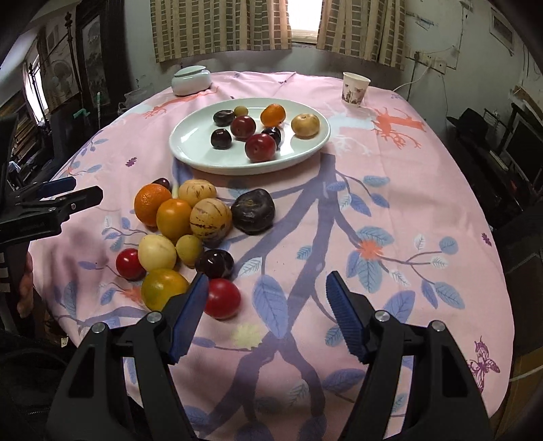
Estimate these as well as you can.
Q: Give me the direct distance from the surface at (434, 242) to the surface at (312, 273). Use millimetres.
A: It's about 153 mm.
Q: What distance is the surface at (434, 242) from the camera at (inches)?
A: Its depth is about 7.2 in.
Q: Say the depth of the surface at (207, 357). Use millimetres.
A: The depth is 115 mm.
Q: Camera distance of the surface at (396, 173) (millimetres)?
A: 260 mm from the camera.
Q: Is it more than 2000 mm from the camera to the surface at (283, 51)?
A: No
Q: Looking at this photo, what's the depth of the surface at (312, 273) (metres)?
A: Roughly 0.177 m from the viewpoint.
